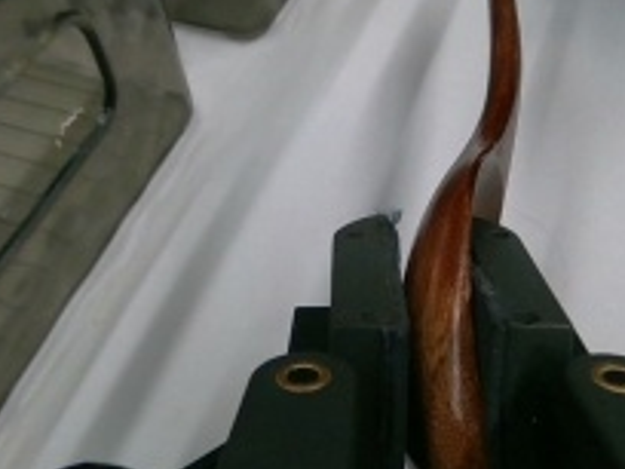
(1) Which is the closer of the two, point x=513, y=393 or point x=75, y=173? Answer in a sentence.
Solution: It looks like point x=513, y=393 is nearer.
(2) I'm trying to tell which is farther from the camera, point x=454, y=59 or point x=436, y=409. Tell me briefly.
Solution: point x=454, y=59
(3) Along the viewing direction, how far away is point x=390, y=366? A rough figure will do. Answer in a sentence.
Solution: It's roughly 77 millimeters from the lens.
